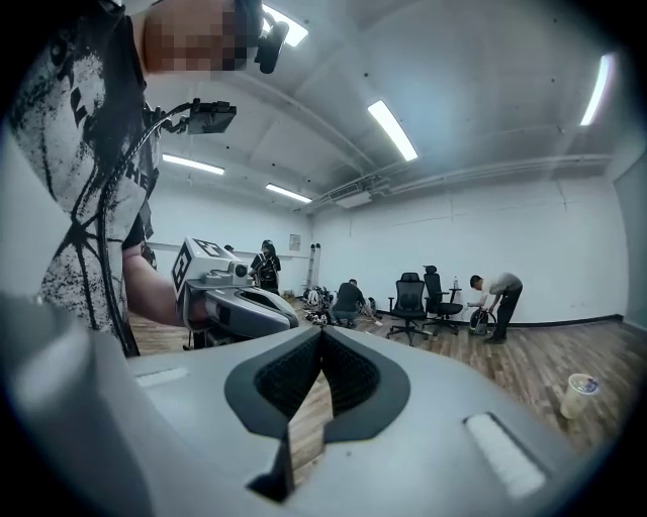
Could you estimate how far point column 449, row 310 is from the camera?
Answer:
Approx. 2044 millimetres
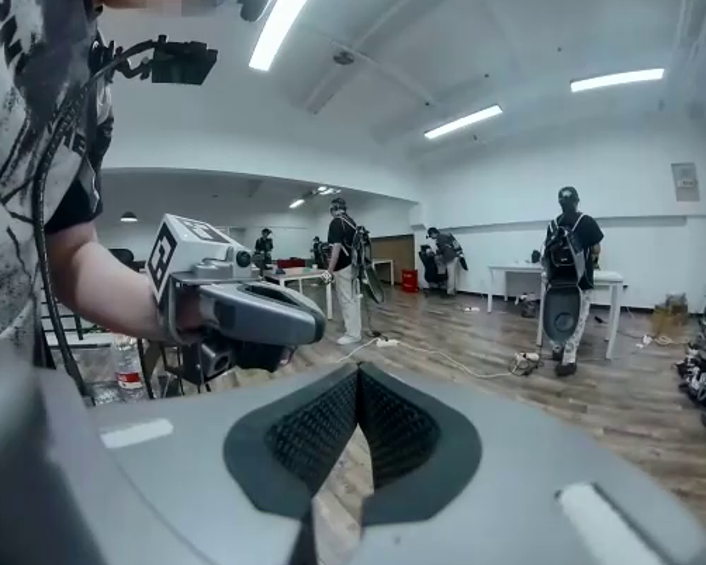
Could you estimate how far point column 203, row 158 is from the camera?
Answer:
Approx. 2005 millimetres
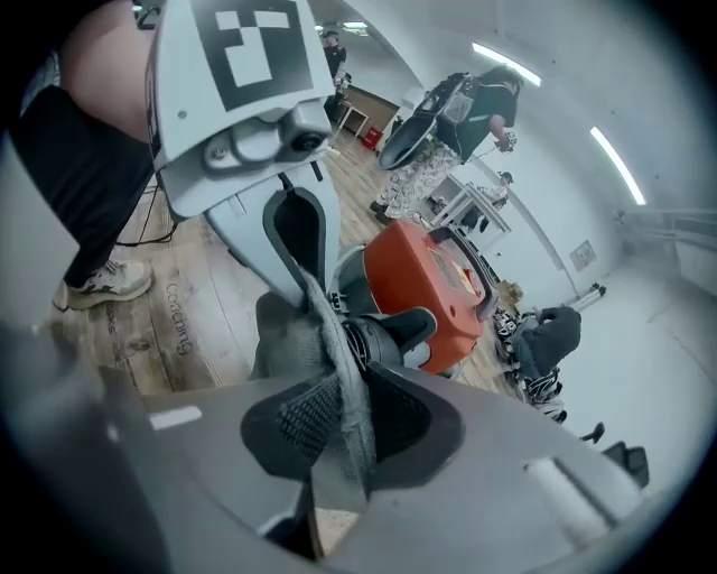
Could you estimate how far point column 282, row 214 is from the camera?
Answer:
Approx. 142 millimetres
